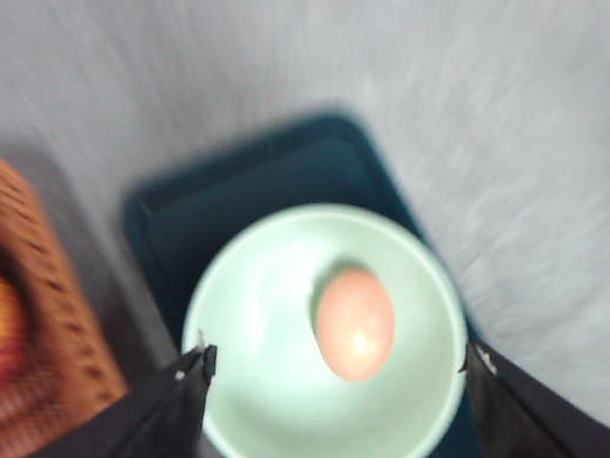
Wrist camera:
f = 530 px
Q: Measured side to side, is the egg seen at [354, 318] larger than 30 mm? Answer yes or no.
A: yes
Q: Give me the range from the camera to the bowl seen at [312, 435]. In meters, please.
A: 0.286
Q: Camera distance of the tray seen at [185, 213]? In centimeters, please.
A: 32.4
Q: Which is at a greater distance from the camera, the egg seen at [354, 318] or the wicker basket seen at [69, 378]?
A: egg
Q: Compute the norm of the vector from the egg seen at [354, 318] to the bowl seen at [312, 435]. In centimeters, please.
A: 6.7
